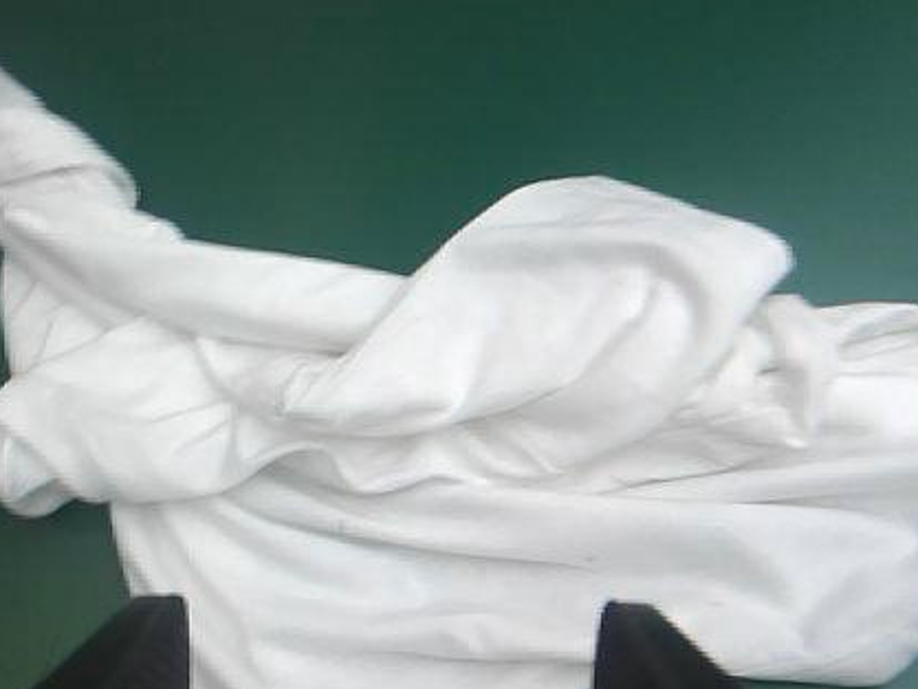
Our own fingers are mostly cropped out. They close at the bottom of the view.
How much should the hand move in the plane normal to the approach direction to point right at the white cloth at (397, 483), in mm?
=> 5 right and 116 down
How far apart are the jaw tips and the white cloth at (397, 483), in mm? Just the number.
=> 313
